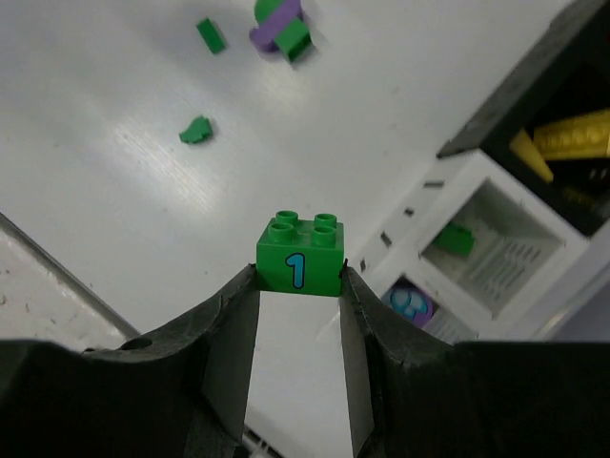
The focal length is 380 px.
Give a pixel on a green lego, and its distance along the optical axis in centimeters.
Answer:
[299,256], 13.4 centimeters

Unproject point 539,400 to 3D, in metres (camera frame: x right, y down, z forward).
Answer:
(0.019, 0.014, 0.031)

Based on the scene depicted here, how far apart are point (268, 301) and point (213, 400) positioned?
352 millimetres

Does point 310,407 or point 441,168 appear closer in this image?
point 441,168

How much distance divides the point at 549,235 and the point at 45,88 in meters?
0.52

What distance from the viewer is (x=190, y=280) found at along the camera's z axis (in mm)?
430

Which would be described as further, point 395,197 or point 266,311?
point 266,311

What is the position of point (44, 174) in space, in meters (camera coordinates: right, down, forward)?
(-0.310, -0.061, 0.428)

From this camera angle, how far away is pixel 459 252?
34.7 centimetres

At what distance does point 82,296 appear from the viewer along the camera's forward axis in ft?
1.45

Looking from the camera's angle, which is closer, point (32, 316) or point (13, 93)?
point (13, 93)

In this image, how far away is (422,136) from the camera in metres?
0.39

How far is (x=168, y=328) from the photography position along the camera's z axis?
0.284ft

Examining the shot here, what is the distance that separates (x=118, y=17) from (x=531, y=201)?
1.452ft

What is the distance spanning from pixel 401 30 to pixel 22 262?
0.50 m

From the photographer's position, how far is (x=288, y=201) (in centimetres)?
41.1

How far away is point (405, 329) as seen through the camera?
0.275 ft

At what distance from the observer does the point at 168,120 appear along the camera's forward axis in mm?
410
